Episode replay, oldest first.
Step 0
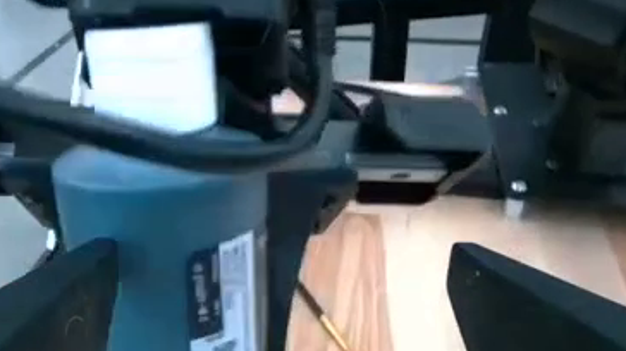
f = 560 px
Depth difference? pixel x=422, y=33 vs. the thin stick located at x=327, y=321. 230.8 centimeters
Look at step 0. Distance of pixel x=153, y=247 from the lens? 11.4 centimeters
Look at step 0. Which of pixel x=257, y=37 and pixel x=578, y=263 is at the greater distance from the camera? Pixel x=578, y=263
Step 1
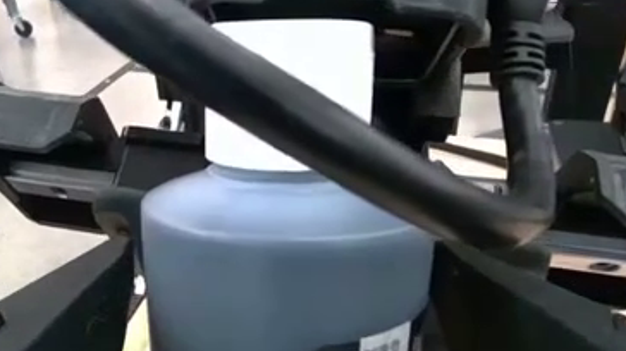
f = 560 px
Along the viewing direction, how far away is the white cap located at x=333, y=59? 7.8 centimeters
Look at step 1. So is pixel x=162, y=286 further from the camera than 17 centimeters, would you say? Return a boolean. False
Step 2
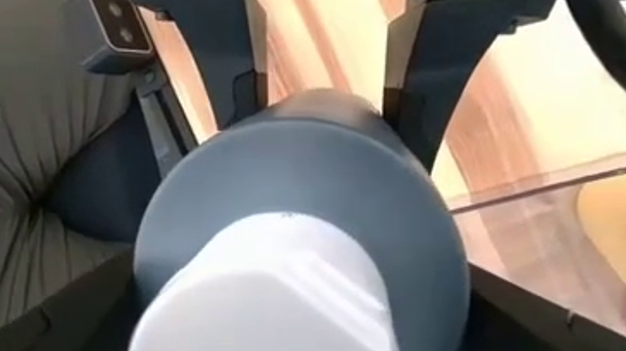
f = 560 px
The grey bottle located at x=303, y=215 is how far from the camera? 7.6 centimeters
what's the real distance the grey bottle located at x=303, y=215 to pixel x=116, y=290 2.9 centimeters
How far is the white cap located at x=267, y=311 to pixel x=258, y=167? 2.4 centimeters
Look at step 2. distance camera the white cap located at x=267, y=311 6.2 centimeters
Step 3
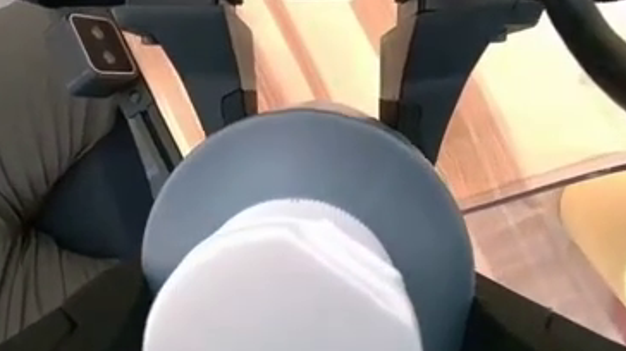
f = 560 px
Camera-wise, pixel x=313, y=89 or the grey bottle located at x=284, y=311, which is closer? The grey bottle located at x=284, y=311
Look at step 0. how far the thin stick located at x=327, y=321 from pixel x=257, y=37 25.0 centimeters
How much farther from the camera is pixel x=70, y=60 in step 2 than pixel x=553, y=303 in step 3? 16.2 centimeters
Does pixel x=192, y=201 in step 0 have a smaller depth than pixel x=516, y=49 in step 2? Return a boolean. True
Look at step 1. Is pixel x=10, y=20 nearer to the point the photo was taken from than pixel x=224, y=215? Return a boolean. False
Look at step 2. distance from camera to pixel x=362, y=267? 7.0 centimeters
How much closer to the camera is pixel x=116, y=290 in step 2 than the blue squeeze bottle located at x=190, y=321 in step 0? 4.4 centimeters
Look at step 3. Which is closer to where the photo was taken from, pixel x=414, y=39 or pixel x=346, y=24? Pixel x=414, y=39
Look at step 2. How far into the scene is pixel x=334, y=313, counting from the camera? 6.2 centimeters
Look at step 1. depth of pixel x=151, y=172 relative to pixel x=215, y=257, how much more 4.4 centimeters
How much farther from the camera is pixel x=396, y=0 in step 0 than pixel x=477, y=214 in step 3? 34.8 centimeters
